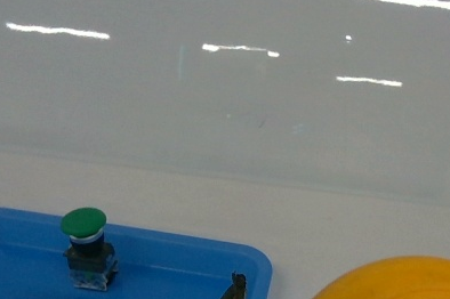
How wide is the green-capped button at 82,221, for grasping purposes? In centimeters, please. Probably around 3.8 cm.
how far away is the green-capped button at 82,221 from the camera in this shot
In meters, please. The depth is 0.404 m.
